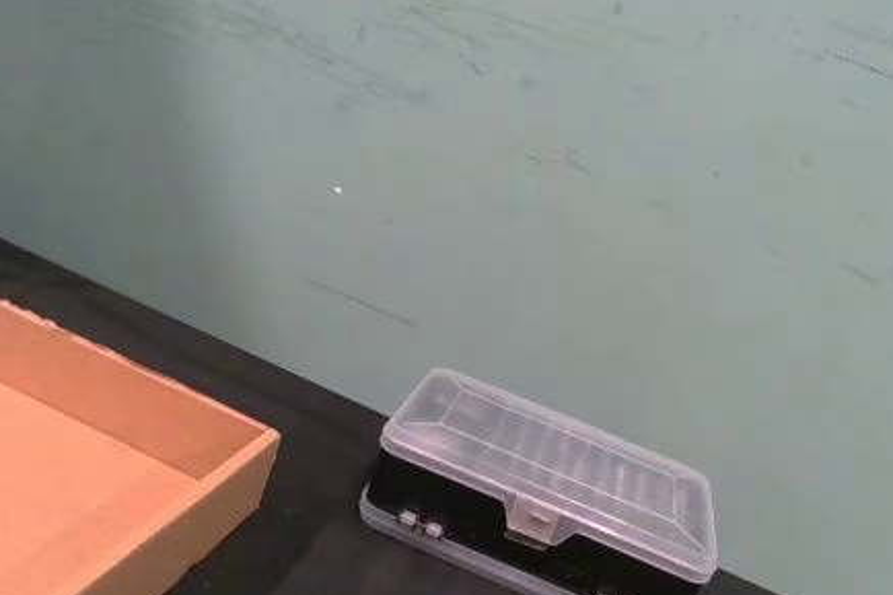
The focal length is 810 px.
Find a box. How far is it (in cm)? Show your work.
Position in the image: (529, 497)
Opposite edges: (383, 435), (710, 575)
Span in the image = √((710 - 383)² + (575 - 435)²) = 356 px
Actual span ≈ 15.0 cm
Distance = focal length · actual span / span in the image = 810 · 15.0 / 356 = 34.1 cm
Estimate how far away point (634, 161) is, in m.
0.625
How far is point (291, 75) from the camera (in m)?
0.696
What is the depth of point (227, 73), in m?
0.714
